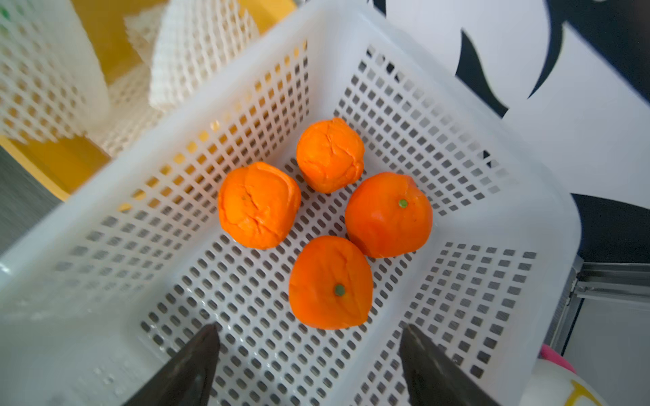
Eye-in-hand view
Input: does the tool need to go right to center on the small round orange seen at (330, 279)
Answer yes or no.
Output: Yes.
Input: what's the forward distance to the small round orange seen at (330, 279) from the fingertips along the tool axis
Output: 6.7 cm.
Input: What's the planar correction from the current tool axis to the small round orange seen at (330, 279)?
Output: Right: 1.2 cm / down: 3.6 cm.
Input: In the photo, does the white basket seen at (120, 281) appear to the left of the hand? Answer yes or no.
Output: Yes.
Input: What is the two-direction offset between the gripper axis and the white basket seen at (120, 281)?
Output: Left: 14.6 cm / down: 3.7 cm.
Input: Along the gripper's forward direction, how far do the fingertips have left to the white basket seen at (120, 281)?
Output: 6.5 cm.
